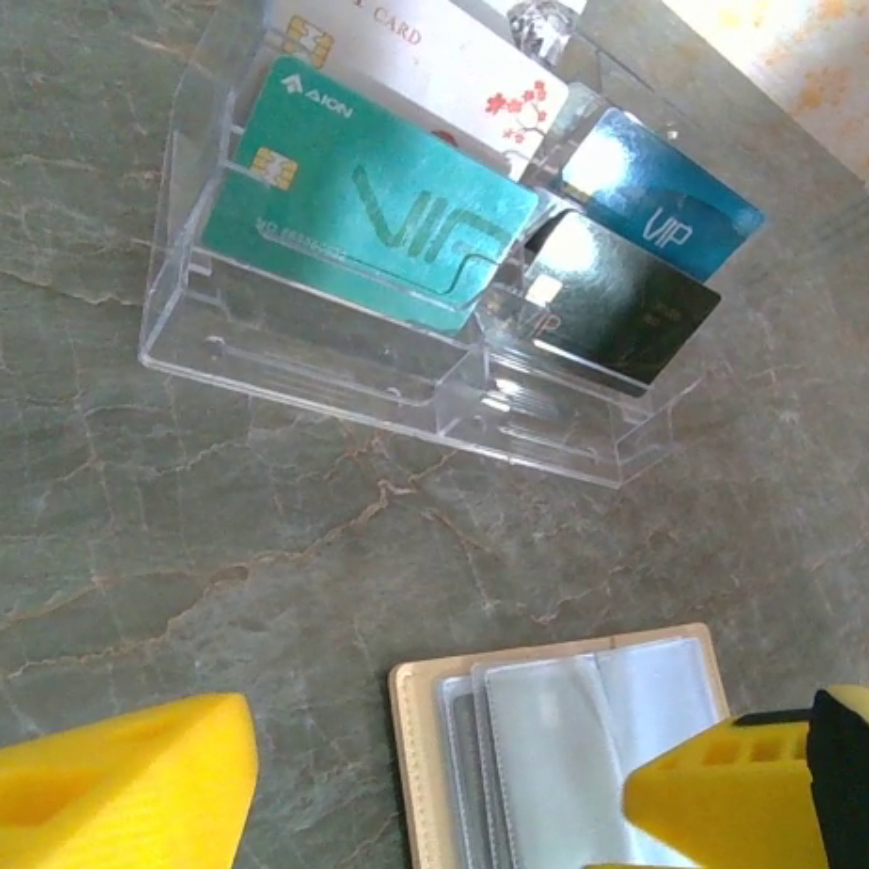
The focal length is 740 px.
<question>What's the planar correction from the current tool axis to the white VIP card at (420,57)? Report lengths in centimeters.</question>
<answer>It's 3.0 cm to the left and 8.2 cm up in the gripper's frame.</answer>
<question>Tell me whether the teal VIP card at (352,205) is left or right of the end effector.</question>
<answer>Hmm, left.</answer>
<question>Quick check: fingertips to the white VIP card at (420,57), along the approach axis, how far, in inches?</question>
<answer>About 6.2 in.</answer>
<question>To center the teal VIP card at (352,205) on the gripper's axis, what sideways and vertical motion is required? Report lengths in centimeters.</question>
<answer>The in-plane displacement from the gripper axis to the teal VIP card at (352,205) amounts to 5.0 cm to the left and 4.4 cm up.</answer>
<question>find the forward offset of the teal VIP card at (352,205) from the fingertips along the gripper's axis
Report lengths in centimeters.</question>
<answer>About 14.6 cm, forward only.</answer>
